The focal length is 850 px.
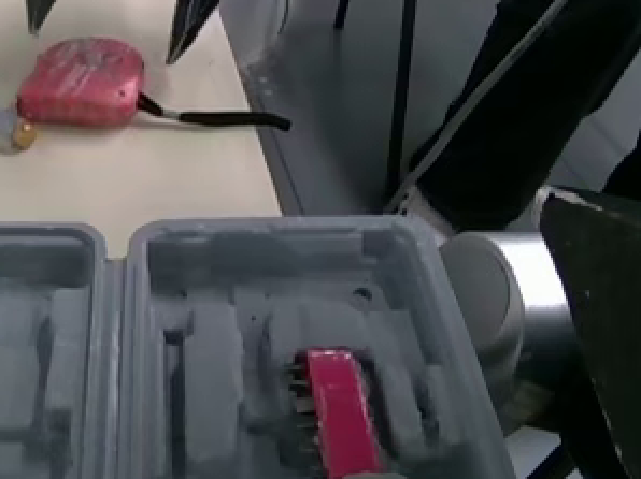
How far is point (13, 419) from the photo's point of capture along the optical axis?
267 mm

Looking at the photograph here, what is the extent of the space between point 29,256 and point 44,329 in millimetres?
35

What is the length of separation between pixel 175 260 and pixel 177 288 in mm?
12

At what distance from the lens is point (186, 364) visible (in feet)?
0.955

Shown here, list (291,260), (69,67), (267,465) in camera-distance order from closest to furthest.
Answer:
(267,465)
(291,260)
(69,67)

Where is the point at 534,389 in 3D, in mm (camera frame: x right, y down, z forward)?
(90, 63, 393)

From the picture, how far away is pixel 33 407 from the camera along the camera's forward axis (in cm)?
27.0

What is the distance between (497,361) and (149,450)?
178 mm

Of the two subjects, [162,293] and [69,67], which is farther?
[69,67]

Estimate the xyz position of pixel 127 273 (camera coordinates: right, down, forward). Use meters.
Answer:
(-0.070, 0.013, 0.310)

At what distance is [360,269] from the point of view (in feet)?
1.093

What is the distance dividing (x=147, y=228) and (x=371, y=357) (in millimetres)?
94

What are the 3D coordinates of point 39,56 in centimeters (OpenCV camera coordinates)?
(-13.8, -9.0, 40.4)

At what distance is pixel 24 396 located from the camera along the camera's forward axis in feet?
0.895

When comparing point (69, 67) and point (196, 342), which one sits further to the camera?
point (69, 67)

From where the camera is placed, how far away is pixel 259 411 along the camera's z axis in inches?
11.13

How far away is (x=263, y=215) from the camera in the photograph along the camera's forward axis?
1.186 ft

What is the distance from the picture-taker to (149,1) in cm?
47.1

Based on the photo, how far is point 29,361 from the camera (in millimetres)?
282

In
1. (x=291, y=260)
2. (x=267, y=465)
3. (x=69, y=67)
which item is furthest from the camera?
(x=69, y=67)

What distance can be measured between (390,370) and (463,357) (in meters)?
0.024

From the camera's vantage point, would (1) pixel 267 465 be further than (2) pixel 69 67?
No

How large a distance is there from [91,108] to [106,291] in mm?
118
